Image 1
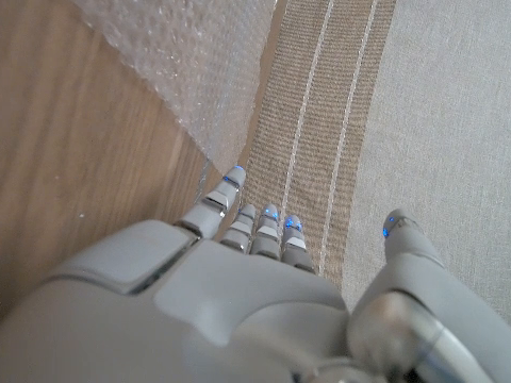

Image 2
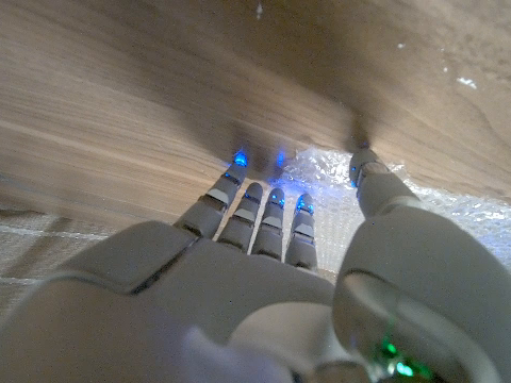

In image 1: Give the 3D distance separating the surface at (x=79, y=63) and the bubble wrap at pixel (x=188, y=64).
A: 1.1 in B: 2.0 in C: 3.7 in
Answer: C
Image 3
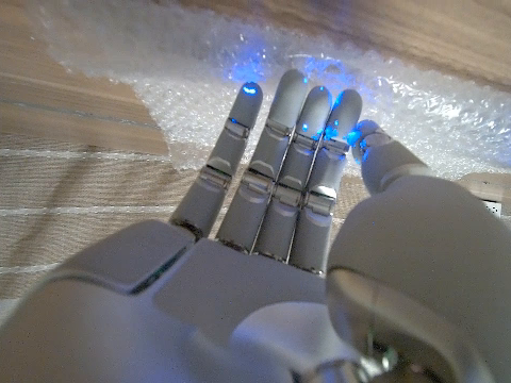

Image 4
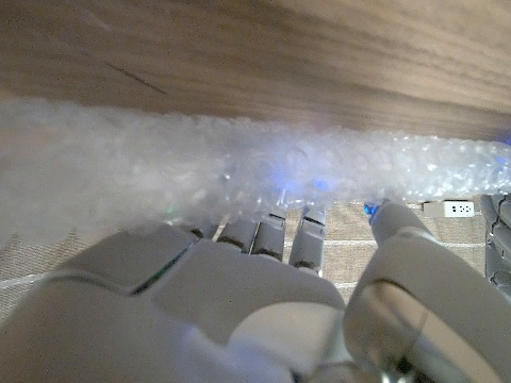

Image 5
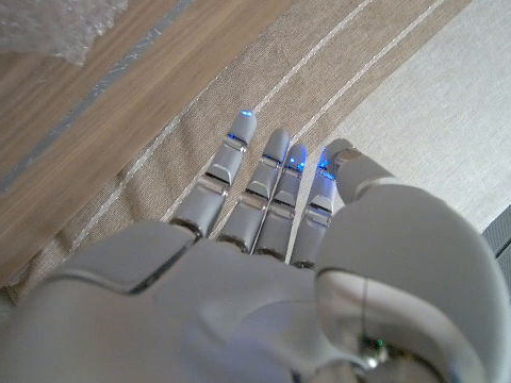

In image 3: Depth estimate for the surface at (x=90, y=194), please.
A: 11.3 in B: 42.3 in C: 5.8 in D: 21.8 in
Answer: D
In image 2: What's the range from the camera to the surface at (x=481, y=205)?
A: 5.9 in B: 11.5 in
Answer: A
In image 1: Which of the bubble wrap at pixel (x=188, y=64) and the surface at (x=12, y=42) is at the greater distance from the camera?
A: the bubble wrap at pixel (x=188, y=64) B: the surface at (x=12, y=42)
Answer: A
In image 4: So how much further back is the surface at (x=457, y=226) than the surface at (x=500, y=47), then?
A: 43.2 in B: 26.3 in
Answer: B
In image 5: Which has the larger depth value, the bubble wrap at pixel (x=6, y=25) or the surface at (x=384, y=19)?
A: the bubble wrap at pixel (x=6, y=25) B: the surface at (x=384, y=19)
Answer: B
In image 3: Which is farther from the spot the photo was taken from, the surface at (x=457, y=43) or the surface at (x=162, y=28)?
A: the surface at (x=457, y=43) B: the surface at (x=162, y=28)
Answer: B
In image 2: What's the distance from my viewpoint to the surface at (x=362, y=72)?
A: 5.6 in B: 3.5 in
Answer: B
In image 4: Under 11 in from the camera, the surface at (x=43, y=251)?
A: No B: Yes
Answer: A
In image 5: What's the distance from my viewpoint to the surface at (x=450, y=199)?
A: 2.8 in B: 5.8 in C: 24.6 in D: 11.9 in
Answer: C
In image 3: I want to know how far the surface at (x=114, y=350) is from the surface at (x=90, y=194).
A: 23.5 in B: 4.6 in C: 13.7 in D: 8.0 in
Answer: A
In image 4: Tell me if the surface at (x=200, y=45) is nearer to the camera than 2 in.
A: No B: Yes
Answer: A
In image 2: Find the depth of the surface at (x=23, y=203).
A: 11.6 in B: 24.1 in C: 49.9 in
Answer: B
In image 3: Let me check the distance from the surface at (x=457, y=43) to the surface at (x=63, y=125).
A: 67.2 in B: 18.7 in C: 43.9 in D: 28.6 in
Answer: B
